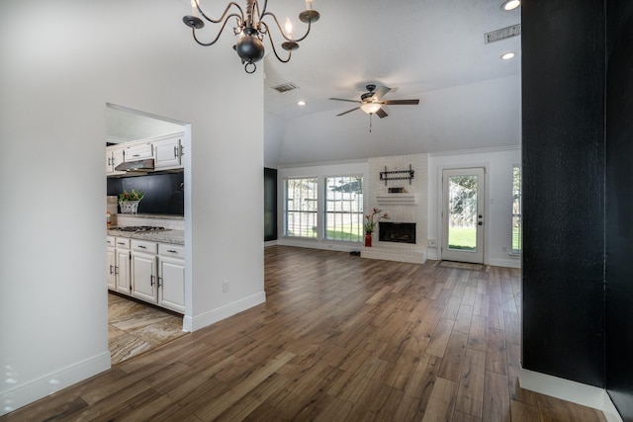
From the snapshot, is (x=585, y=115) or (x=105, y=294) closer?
(x=585, y=115)

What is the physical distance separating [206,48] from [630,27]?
3.21 meters

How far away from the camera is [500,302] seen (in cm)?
380

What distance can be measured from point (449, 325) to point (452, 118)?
4108 mm

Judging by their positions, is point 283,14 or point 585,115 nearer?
point 585,115

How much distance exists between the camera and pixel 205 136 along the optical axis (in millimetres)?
2953

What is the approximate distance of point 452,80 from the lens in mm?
4691

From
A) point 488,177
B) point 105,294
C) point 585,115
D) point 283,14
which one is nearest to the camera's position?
point 585,115

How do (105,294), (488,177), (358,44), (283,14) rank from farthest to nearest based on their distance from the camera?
1. (488,177)
2. (358,44)
3. (283,14)
4. (105,294)

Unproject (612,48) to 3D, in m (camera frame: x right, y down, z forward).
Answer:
(1.75, -0.96, 1.70)

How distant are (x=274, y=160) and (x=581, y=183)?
7314 millimetres

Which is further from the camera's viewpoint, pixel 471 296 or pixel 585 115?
pixel 471 296

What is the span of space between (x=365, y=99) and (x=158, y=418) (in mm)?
4341

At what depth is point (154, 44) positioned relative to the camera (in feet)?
8.20

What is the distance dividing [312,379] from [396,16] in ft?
11.4

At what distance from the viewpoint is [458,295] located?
415cm

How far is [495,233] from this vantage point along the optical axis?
19.9ft

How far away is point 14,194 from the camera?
5.88 feet

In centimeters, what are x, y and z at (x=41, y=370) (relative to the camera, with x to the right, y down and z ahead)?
(-184, 107, 192)

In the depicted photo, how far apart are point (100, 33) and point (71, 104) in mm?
604

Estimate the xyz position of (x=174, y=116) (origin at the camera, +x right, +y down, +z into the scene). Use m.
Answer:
(-1.32, -0.88, 2.67)

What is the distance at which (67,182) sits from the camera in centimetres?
202

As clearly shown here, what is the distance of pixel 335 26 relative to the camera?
3098mm
